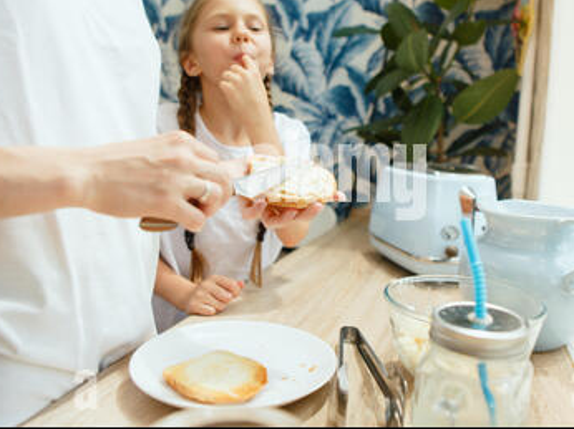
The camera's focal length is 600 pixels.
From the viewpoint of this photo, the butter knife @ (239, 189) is 0.726 m away.
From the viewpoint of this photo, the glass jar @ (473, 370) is 0.495 m away.
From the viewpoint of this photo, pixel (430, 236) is 1.030 m away.
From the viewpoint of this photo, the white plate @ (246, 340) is 0.730 m away.
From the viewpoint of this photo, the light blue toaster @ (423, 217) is 1.036 m away.
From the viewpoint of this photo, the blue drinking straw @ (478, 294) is 0.502 m away.
